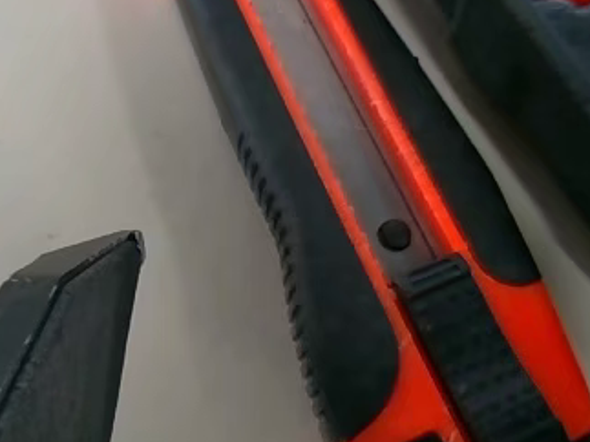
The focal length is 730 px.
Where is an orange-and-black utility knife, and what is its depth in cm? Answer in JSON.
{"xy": [448, 389], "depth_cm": 10.2}
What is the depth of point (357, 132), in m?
0.120
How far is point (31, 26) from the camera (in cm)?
13.4
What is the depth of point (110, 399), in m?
0.088
